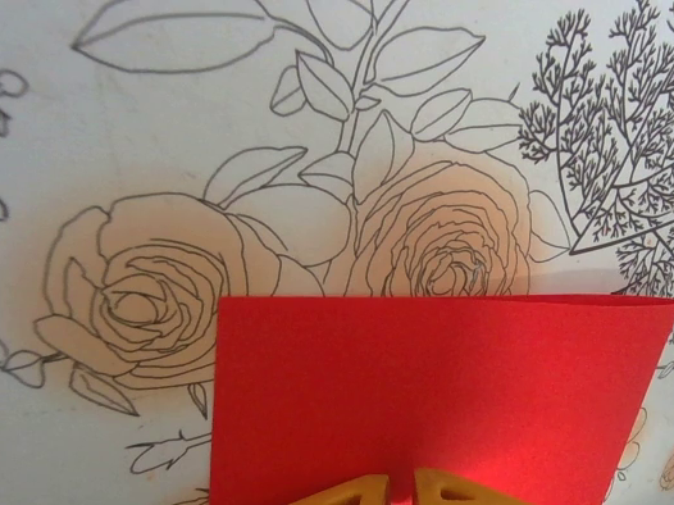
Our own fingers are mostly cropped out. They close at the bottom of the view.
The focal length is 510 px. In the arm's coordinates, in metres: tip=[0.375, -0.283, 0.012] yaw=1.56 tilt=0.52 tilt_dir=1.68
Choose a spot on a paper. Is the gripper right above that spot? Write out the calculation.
Paper: at (435, 386)
Going straight down, the gripper lands at: (395, 488)
Error right in the image ≈ 0.006 m
Error up in the image ≈ 0.022 m
Image right, in the arm's axes = (cos(yaw), sin(yaw)) = (cos(1.56), sin(1.56)) = (0.011, 1.000)
Image up, in the arm's axes = (-sin(yaw), cos(yaw)) = (-1.000, 0.011)
Move = error right * image right + error up * image up = 0.006 * (0.011, 1.000) + 0.022 * (-1.000, 0.011) = (-0.022, 0.006) m
Goal = tip + move = (0.375, -0.283) + (-0.022, 0.006) = (0.353, -0.277) m
Length of the move = sqrt((-0.022)^2 + 0.006^2) = 0.023 m
Lined up (within 0.02 m)? 0.023 >= 0.02, so no
